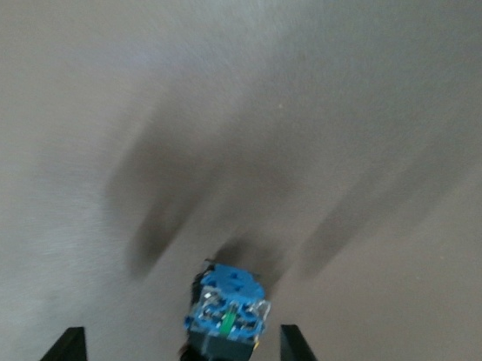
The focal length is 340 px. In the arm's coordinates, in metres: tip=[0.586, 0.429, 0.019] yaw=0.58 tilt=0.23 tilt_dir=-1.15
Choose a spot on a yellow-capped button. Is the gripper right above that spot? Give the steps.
Yellow-capped button: at (226, 317)
Where the gripper would land: (187, 302)
Error right in the image: about 0.020 m
Error up in the image: about 0.018 m (measured in the arm's xy plane; from this camera angle, the point appears below the landing spot)
Image right, in the arm's axes = (cos(yaw), sin(yaw)) = (cos(0.58), sin(0.58)) = (0.836, 0.548)
Image up, in the arm's axes = (-sin(yaw), cos(yaw)) = (-0.548, 0.836)
Move = error right * image right + error up * image up = 0.020 * (0.836, 0.548) + 0.018 * (-0.548, 0.836) = (0.007, 0.026) m
Target = tip + move = (0.586, 0.429) + (0.007, 0.026) = (0.593, 0.455) m
Distance to move = sqrt(0.007^2 + 0.026^2) = 0.027 m
Lined up (within 0.02 m)? 0.027 >= 0.02, so no
